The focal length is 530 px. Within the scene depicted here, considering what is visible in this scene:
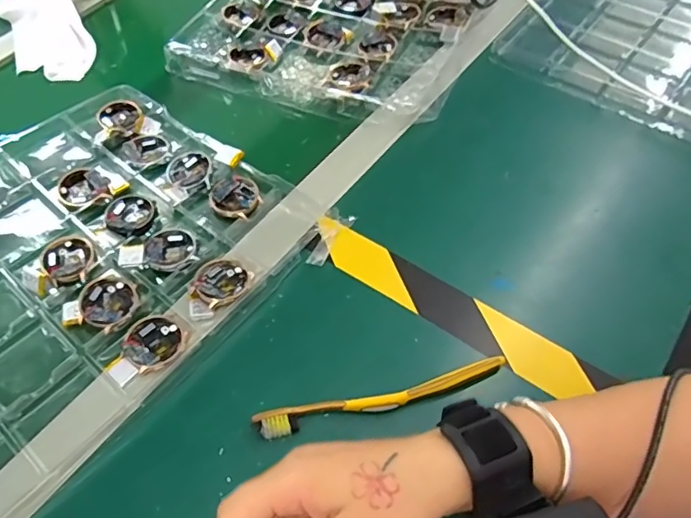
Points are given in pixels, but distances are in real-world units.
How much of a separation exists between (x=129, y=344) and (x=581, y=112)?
47.7cm

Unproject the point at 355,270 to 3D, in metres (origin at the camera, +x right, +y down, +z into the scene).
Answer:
(0.006, 0.011, 0.437)

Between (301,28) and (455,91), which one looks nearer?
(455,91)

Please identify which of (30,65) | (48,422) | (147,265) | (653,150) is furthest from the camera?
(30,65)

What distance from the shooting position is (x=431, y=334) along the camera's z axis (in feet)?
1.339

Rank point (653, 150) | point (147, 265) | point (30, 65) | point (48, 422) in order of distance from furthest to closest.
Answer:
1. point (30, 65)
2. point (653, 150)
3. point (147, 265)
4. point (48, 422)

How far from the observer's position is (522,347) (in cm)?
40.3

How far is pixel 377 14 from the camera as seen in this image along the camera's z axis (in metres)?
0.648

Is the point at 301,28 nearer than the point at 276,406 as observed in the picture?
No

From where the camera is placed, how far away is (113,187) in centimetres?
47.7

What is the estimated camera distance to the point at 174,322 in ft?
1.283

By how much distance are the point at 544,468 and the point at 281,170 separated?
348mm

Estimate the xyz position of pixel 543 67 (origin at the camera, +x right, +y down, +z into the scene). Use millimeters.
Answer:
(202, -197, 593)

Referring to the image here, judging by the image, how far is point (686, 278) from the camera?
45.1 cm

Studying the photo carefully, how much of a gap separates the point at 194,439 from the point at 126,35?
2.099ft

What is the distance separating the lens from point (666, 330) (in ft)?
1.385

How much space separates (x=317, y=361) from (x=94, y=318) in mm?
175

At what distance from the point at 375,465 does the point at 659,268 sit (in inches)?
12.99

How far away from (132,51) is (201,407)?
61.7cm

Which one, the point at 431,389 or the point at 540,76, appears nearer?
the point at 431,389

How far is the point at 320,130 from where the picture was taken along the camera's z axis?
1.776ft

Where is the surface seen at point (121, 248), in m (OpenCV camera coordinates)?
(-0.187, -0.008, 0.423)

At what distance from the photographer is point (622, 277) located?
460 mm
